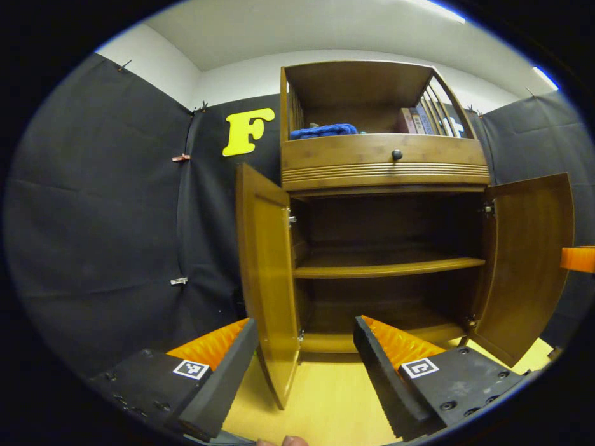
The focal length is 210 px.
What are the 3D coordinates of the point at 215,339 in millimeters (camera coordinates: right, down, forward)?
(-53, 83, 101)

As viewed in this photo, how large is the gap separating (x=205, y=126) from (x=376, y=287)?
4.394 ft

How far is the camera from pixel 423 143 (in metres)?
0.407

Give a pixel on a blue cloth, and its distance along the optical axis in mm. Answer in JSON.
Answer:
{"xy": [323, 130], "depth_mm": 520}

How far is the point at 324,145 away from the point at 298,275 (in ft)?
1.234

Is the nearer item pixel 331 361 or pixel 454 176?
pixel 454 176

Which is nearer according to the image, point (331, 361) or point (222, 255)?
point (331, 361)

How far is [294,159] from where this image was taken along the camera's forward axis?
0.491 meters

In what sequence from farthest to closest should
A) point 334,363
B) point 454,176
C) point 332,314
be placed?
point 332,314
point 334,363
point 454,176

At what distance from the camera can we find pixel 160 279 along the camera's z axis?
76.9 cm

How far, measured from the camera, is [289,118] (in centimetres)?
59.4

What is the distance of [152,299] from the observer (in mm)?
690

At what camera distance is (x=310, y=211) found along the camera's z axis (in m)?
0.843

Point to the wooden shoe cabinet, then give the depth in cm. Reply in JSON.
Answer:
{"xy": [384, 163], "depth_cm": 43.7}

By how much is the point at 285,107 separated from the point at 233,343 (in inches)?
26.17

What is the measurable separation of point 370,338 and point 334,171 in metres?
0.430

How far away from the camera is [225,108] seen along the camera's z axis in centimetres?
101.3

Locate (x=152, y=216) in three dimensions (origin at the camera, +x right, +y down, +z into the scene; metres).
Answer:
(-0.674, -0.039, 0.773)

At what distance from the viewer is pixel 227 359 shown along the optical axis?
0.080m
